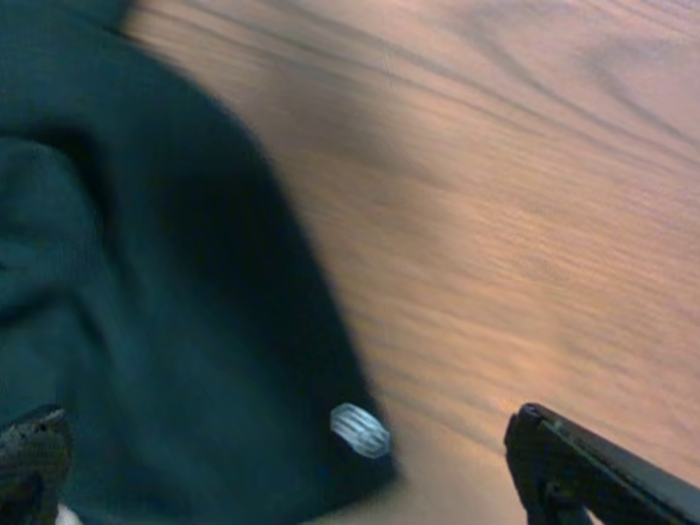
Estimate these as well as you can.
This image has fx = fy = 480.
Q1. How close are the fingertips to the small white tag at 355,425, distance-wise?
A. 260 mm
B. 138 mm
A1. B.

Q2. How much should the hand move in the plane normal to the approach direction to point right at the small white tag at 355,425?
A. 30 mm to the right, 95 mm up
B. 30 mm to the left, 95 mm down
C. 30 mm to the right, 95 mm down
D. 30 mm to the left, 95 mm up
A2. C.

